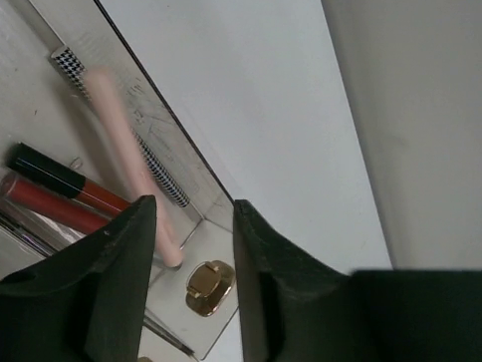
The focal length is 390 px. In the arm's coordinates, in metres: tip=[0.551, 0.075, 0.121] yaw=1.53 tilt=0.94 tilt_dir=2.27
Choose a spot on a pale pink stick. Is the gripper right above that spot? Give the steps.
Pale pink stick: pixel (102, 87)
Going straight down, the gripper lands at: (78, 156)
Error right in the picture ≈ 0.009 m
Error up in the picture ≈ 0.037 m
Picture right, in the arm's axes = (cos(yaw), sin(yaw)) = (cos(1.53), sin(1.53)) = (0.041, 0.999)
Picture up, in the arm's axes = (-sin(yaw), cos(yaw)) = (-0.999, 0.041)
Move = error right × picture right + error up × picture up = 0.009 × (0.041, 0.999) + 0.037 × (-0.999, 0.041) = (-0.037, 0.011) m
New position = tip + move = (0.551, 0.075) + (-0.037, 0.011) = (0.514, 0.086) m
Distance to move = √((-0.037)² + 0.011²) = 0.039 m
Lined up (within 0.02 m)? 0.039 ≥ 0.02, so no
